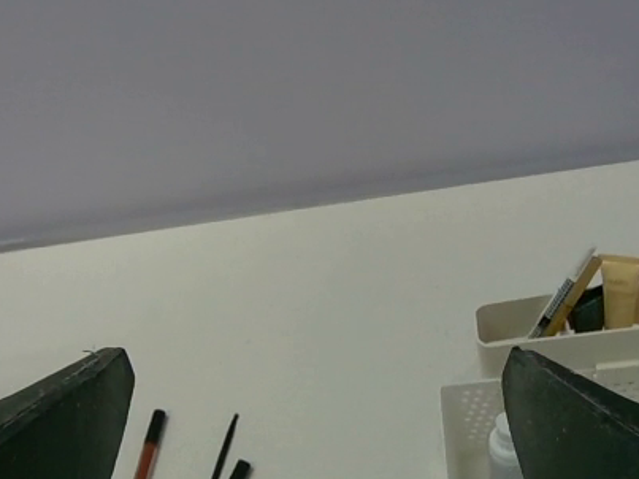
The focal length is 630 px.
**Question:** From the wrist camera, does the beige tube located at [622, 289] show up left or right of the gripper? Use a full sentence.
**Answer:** Relative to the end effector, the beige tube located at [622, 289] falls on the right.

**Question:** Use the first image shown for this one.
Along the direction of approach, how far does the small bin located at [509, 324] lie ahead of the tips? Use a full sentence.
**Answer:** The forward distance from the fingertips along the gripper's axis to the small bin located at [509, 324] is 20.1 cm.

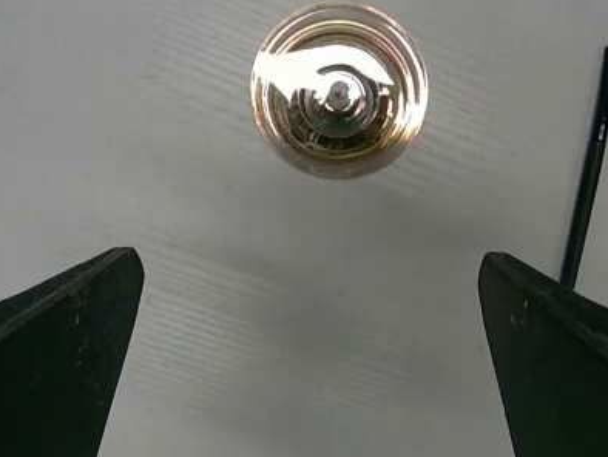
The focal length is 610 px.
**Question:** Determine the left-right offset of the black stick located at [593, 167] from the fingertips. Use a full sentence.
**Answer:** I need to move sideways to line up with the black stick located at [593, 167], and the move is 10.6 cm right.

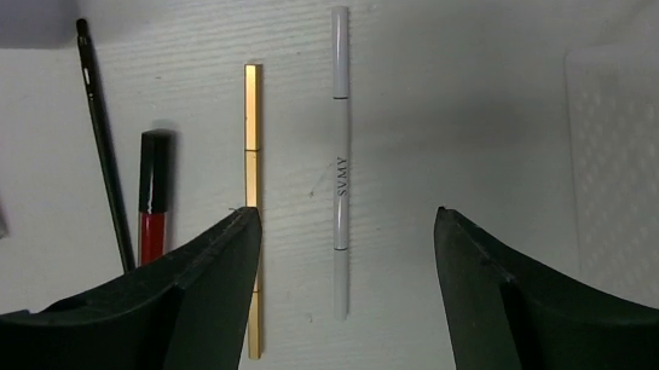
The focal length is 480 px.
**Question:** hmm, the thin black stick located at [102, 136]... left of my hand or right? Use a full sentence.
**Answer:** To line up with the thin black stick located at [102, 136], the gripper must shift left.

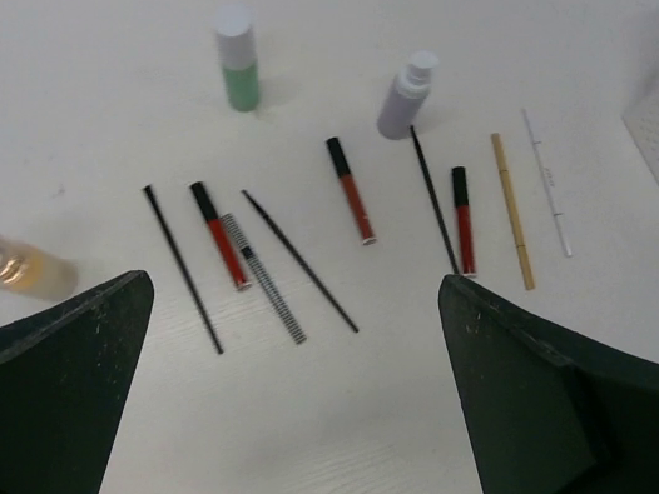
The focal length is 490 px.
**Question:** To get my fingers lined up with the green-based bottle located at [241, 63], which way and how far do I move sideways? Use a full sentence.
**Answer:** The TCP must translate sideways to align with the green-based bottle located at [241, 63], by 5.4 cm left.

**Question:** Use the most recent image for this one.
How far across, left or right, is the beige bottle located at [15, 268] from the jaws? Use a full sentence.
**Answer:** Laterally, the beige bottle located at [15, 268] lies away from the gripper tips by 19.3 cm left.

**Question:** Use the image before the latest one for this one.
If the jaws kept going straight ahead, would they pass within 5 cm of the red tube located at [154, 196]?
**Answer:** nope

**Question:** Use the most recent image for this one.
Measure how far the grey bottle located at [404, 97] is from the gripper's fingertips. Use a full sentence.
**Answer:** The grey bottle located at [404, 97] lies roughly 29.1 cm from the fingertips.

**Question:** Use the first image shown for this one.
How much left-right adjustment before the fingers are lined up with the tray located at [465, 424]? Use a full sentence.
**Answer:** The sideways correction needed to align the end effector with the tray located at [465, 424] is 12.1 cm right.

